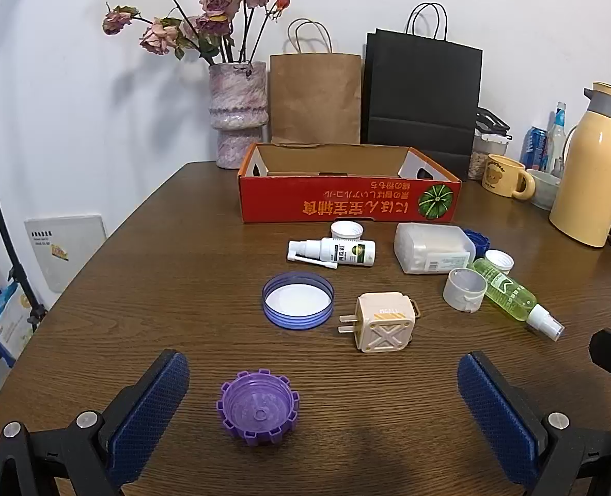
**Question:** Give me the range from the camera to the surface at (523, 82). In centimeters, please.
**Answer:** Approximately 63.7 centimeters

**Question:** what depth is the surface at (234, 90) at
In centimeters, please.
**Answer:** Approximately 57.7 centimeters

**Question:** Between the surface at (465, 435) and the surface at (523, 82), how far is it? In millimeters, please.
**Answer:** Approximately 897 millimeters

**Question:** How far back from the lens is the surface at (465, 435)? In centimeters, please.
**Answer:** Approximately 17.4 centimeters

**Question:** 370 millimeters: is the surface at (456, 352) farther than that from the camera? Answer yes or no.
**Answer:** No

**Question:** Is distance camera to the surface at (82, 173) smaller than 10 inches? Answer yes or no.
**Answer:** No

